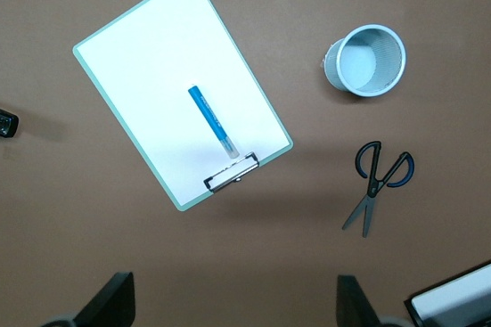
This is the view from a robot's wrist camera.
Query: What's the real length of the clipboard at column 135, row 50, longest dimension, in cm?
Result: 31.3 centimeters
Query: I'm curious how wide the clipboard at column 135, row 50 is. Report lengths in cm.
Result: 22.2 centimeters
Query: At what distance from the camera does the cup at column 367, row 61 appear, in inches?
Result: 20.8 inches
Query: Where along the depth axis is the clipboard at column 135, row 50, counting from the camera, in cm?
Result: 53.0 centimeters
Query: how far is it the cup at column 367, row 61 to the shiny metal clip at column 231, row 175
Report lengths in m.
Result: 0.279 meters
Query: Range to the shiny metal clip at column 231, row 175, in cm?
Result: 56.3 centimeters
